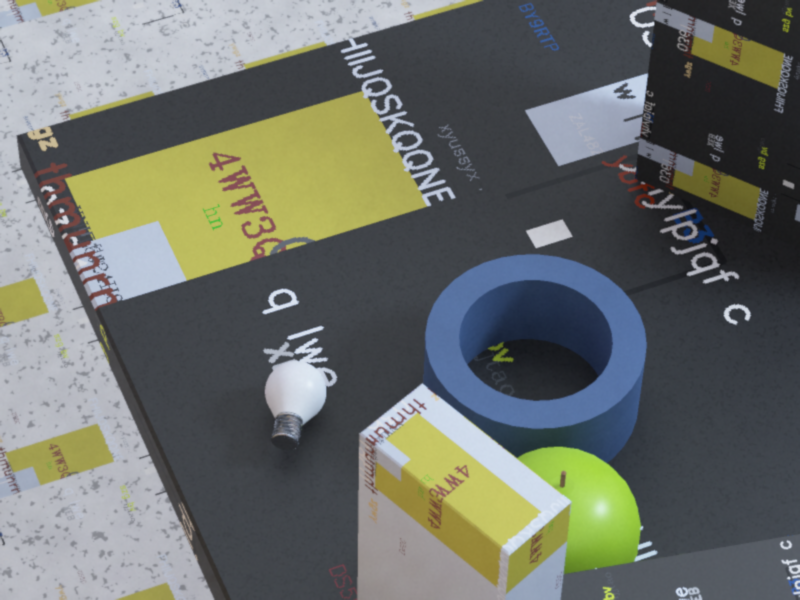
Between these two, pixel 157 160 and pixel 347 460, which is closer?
pixel 347 460

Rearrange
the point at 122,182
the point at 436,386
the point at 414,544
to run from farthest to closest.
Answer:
1. the point at 122,182
2. the point at 436,386
3. the point at 414,544

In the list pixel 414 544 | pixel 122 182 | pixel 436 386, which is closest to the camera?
pixel 414 544

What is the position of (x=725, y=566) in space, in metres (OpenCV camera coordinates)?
(0.147, 0.121, 1.284)

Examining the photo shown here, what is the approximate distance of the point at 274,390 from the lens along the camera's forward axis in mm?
1406

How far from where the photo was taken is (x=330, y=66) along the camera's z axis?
1580 mm

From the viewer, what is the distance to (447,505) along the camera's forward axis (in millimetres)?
1181

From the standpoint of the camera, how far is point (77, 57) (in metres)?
2.48

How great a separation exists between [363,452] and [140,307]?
0.956 ft

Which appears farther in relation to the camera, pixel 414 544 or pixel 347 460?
pixel 347 460

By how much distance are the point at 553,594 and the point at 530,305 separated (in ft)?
0.80

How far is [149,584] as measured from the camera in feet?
7.00

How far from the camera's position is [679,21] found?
142.7 centimetres

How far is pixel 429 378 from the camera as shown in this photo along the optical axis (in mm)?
1399

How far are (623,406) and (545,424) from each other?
44 mm

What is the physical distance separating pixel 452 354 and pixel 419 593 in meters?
0.18

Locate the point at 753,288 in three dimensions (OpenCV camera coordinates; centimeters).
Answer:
(18.5, -0.6, 148.5)

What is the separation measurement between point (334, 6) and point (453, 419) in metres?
1.35

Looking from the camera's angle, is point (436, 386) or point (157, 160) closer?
point (436, 386)

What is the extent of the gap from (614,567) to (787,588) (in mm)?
78

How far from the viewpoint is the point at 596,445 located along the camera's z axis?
1.39 metres

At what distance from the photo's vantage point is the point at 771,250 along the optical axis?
1.50m

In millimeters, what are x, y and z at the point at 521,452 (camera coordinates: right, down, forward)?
(59, 74, 1382)
